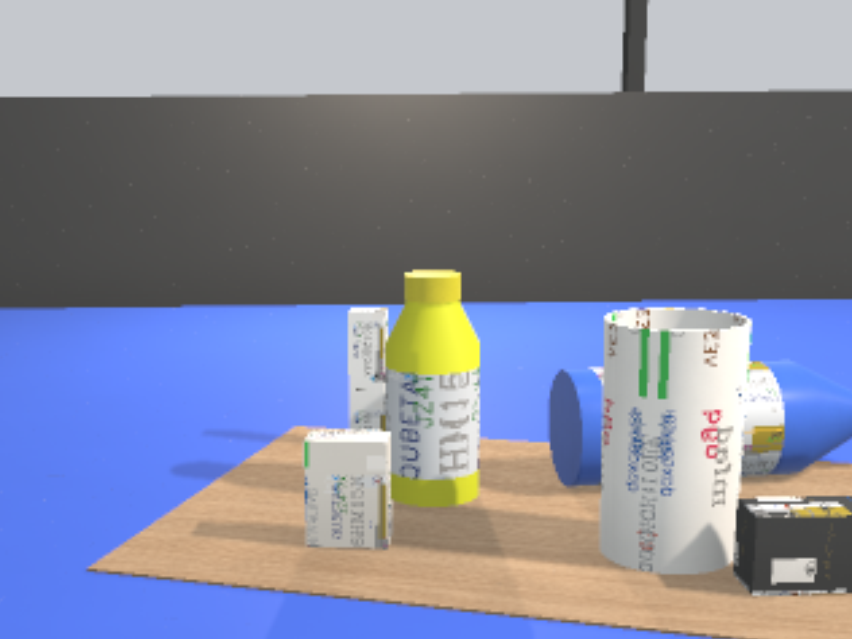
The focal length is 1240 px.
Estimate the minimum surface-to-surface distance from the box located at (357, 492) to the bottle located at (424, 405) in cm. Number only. 4.8
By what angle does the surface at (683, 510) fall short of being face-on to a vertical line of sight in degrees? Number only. 89
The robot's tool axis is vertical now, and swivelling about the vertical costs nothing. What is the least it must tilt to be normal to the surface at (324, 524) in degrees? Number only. 90
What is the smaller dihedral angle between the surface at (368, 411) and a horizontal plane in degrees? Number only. 90
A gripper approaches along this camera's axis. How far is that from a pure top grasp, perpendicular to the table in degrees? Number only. 80
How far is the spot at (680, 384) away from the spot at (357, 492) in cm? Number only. 15.7
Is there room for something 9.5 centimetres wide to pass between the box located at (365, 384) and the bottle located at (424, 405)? nope
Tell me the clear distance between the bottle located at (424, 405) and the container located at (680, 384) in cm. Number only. 8.5
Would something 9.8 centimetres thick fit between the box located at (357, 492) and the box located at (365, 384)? yep
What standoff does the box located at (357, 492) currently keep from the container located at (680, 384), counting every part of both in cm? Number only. 9.9
